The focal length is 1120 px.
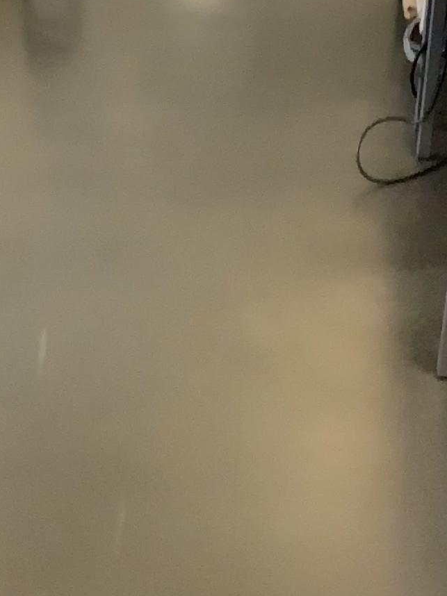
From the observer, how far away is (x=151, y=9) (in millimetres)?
3374

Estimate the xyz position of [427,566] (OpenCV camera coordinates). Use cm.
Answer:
(31, 41, 172)

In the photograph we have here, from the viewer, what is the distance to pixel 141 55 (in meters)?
3.13

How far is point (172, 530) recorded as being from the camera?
1790 mm

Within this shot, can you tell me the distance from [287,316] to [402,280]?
26 centimetres

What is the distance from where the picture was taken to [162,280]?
2320 millimetres

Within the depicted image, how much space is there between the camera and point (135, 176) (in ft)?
8.67

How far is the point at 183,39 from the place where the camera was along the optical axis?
10.5 ft

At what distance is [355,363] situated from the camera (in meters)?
2.10

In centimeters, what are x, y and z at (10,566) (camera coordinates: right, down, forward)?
(-34, 43, 174)

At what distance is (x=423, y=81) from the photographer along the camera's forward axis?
2.62 metres

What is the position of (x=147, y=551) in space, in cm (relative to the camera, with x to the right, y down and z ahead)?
(-12, 40, 176)

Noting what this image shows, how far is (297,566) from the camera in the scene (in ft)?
5.66
